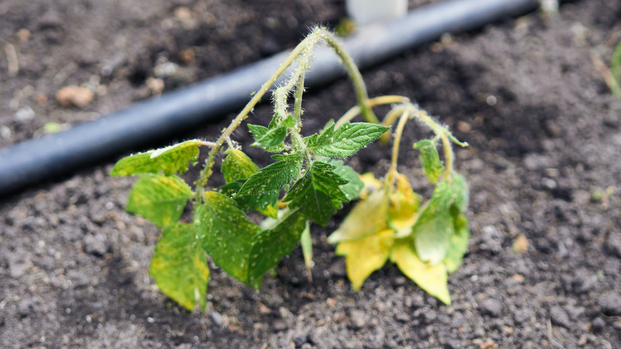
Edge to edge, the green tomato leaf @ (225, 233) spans 2 centimeters.
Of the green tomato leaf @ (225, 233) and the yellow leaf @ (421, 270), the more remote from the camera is the yellow leaf.
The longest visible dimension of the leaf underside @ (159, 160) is 3 centimeters.
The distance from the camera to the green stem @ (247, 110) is 20 centimeters.
